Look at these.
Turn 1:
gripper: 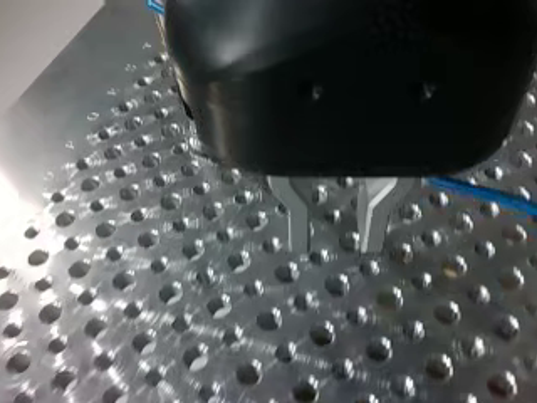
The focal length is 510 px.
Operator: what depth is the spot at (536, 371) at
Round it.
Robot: 6 inches.
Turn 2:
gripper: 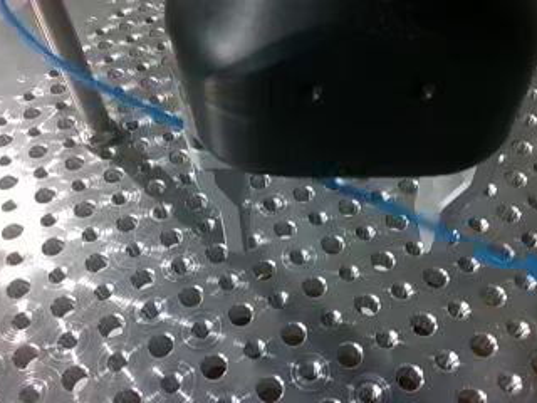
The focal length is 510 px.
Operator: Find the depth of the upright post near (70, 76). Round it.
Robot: 8 inches.
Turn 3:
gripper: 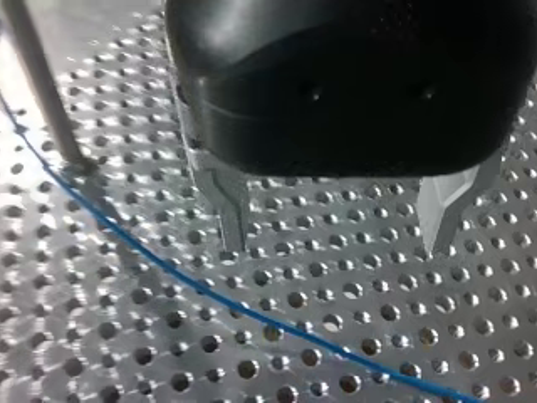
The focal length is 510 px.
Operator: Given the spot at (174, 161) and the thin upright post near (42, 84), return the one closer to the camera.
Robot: The thin upright post near (42, 84).
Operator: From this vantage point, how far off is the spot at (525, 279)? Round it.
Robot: 10 inches.
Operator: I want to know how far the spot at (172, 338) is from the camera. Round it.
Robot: 9 inches.
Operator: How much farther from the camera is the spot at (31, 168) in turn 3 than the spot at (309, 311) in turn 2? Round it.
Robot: 4 inches.
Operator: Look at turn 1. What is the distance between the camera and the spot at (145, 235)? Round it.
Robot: 9 inches.
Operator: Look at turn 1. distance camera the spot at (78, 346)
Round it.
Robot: 7 inches.
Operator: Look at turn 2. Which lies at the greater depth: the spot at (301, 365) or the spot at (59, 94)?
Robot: The spot at (59, 94).
